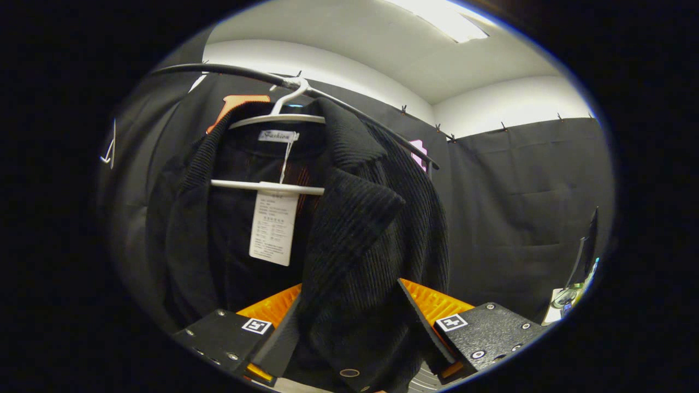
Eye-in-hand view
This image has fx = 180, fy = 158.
Is the camera more than 10 centimetres away from the point at (245, 202)? Write 1 for yes and 0 for no.
Answer: 1
Is the camera more than 10 centimetres away from the point at (242, 244)? Write 1 for yes and 0 for no.
Answer: 1
Is the camera more than 20 centimetres away from the point at (429, 313)? Write 1 for yes and 0 for no.
Answer: 0
Is the camera more than 30 centimetres away from the point at (211, 148)? Write 1 for yes and 0 for no.
Answer: 0
Is the camera more than 150 centimetres away from the point at (499, 184)? Write 1 for yes and 0 for no.
Answer: 0
Is the camera more than 60 centimetres away from the point at (467, 168)? Write 1 for yes and 0 for no.
Answer: 1
